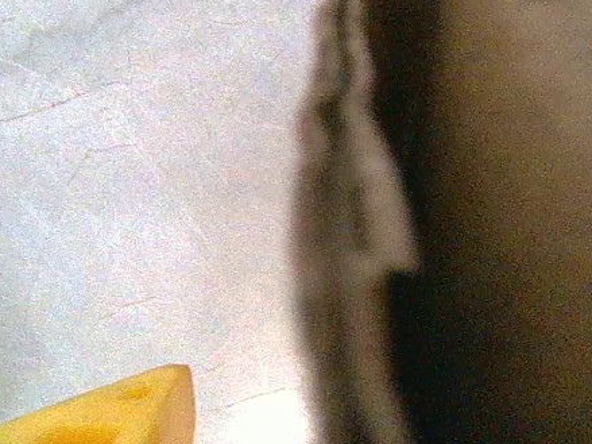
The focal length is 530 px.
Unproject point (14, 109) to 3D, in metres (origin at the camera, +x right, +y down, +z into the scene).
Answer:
(-0.073, -0.029, 0.134)

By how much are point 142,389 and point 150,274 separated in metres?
0.064

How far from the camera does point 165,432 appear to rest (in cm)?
7.5

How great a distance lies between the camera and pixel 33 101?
13.4 centimetres

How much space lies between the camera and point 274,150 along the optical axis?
0.442 ft

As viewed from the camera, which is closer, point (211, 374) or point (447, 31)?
point (447, 31)

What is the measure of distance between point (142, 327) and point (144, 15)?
0.269ft

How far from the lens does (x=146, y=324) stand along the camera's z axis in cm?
14.6

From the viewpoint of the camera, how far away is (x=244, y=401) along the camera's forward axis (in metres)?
0.150

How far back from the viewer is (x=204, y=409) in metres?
0.150

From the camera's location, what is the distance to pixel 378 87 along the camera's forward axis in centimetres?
13.1

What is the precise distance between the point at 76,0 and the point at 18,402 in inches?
4.41

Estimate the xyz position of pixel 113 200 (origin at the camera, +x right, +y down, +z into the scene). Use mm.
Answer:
(-48, -6, 138)

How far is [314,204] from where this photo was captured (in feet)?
0.452

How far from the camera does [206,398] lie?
0.491 ft

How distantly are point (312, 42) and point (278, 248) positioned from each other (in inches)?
2.10

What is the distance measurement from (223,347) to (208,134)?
0.058 metres

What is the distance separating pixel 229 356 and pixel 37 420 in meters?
0.078

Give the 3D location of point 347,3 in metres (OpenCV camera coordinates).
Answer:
(0.013, -0.055, 0.129)

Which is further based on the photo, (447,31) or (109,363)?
(109,363)
